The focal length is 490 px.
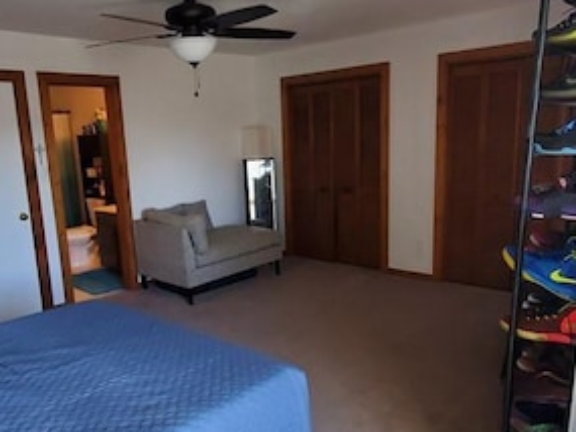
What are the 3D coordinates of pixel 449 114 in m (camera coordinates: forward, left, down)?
(4.50, -1.41, -0.91)

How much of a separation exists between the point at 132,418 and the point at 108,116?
3.66m

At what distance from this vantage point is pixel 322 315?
3973 mm

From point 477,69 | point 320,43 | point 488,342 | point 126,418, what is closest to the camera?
point 126,418

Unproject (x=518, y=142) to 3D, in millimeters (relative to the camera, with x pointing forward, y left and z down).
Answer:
(4171, -1858, -601)

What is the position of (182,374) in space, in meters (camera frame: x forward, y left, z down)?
(1.70, 0.38, 0.56)

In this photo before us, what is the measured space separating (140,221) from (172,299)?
81 centimetres

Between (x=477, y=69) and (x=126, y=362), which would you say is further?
(x=477, y=69)

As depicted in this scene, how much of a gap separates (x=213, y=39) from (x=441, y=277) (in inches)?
125

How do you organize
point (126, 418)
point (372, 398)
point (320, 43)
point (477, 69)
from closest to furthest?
1. point (126, 418)
2. point (372, 398)
3. point (477, 69)
4. point (320, 43)

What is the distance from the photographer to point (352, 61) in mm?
4959

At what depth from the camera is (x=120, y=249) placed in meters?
4.81

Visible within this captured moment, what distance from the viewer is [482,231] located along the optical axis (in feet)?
14.7

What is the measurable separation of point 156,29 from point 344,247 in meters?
2.94

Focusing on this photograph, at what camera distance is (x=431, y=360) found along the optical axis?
10.4ft

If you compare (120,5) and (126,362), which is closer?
(126,362)

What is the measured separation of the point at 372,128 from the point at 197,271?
7.44ft

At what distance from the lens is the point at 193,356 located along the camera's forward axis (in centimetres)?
185

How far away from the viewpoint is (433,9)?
12.9 feet

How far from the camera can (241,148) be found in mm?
5699

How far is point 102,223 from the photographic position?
5263 mm

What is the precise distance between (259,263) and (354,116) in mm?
1802

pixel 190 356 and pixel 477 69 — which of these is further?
pixel 477 69
